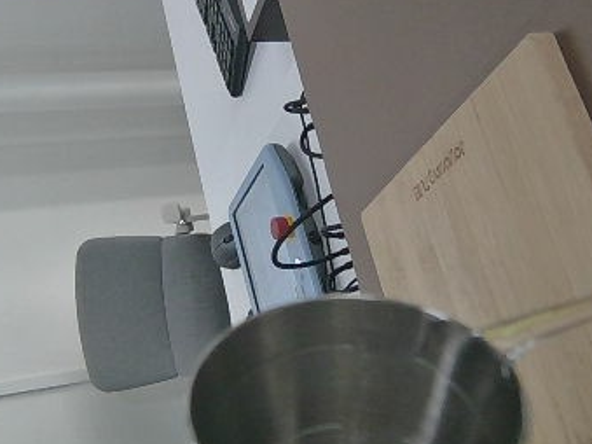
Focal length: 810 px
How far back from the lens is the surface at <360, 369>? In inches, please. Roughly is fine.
7 in
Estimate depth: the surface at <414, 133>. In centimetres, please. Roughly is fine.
58 cm
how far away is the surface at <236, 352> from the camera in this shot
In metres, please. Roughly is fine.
0.17 m
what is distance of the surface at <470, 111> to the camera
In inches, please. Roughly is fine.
19 in
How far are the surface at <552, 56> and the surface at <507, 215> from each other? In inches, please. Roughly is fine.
4 in
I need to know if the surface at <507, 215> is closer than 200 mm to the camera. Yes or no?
No
